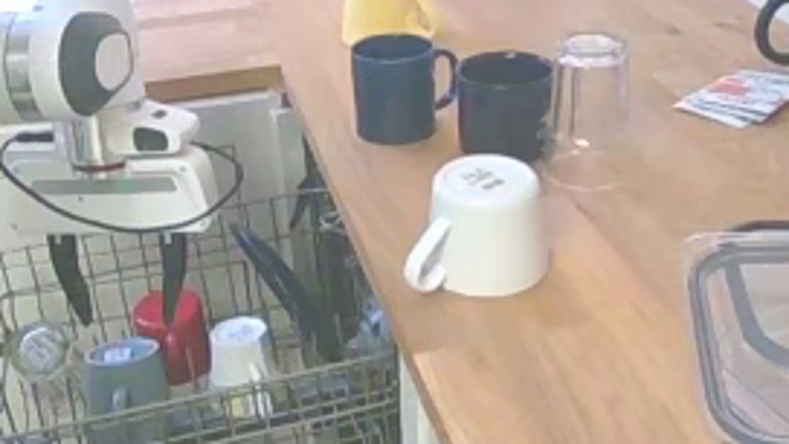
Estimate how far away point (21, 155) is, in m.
1.058
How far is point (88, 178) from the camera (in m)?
1.053
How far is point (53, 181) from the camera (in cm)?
106.0
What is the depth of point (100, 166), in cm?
103.1
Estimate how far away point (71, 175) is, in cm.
105.5
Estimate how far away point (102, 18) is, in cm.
94.5
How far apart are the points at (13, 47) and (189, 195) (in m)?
0.219
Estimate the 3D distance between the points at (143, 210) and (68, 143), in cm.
9.3
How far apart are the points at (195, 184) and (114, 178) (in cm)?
8.0
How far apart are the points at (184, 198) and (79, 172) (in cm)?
10.3
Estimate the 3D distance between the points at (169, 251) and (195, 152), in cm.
9.9
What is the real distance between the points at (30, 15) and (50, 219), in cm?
23.2
